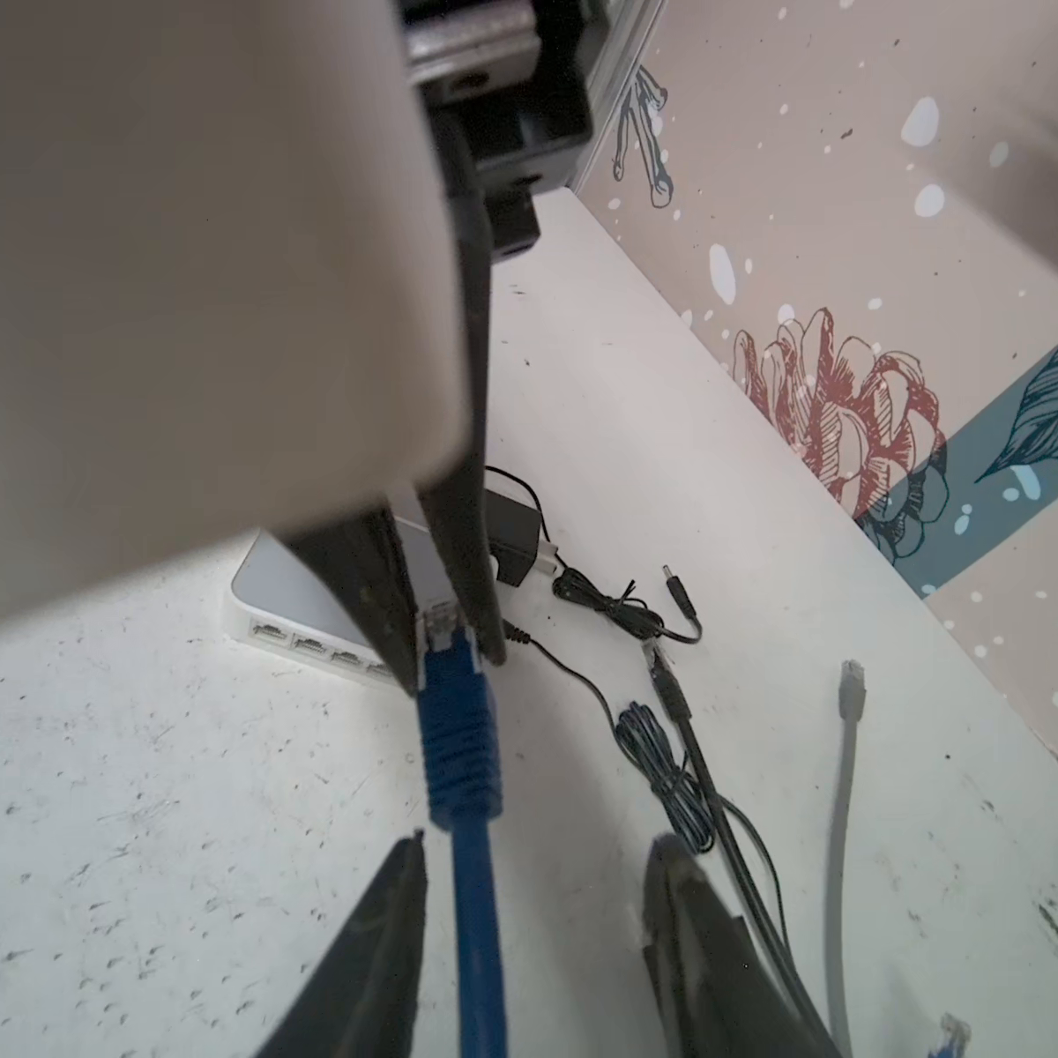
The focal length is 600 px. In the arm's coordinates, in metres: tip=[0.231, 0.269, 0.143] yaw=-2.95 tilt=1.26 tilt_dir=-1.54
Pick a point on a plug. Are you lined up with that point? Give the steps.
Plug: pixel (456, 733)
Going straight down, the gripper lands at: (333, 988)
Offset right in the picture ≈ -0.014 m (as if seen from straight overhead; perspective puts the point's pixel right of the landing spot)
Offset up in the picture ≈ 0.017 m
Picture right, in the arm's axes = (cos(yaw), sin(yaw)) = (cos(-2.95), sin(-2.95)) = (-0.982, -0.190)
Picture up, in the arm's axes = (-sin(yaw), cos(yaw)) = (0.190, -0.982)
Move = offset right × picture right + offset up × picture up = -0.014 × (-0.982, -0.190) + 0.017 × (0.190, -0.982) = (0.017, -0.014) m
New position = tip + move = (0.231, 0.269) + (0.017, -0.014) = (0.248, 0.255) m
Distance to move = √(0.017² + (-0.014)²) = 0.022 m
Lined up (within 0.02 m)? 0.022 ≥ 0.02, so no
